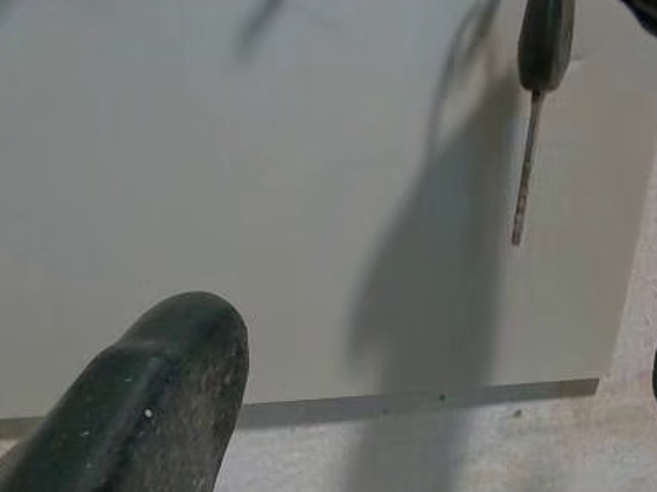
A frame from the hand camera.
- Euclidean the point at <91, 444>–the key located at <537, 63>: 16.6 centimetres.
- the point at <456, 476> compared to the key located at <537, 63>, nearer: The key located at <537, 63>.
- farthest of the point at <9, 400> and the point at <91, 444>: The point at <9, 400>.
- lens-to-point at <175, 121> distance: 19.0 centimetres.
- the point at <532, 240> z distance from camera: 22.3 centimetres.
